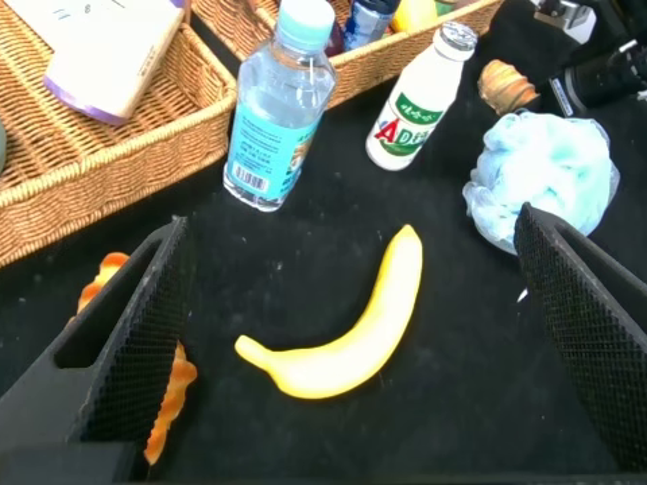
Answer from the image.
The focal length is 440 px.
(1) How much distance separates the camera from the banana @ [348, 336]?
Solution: 12.4 in or so.
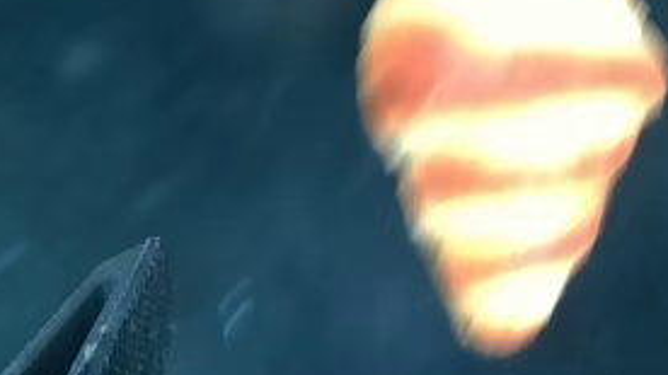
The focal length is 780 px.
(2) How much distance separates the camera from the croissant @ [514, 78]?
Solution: 7.4 in or so.
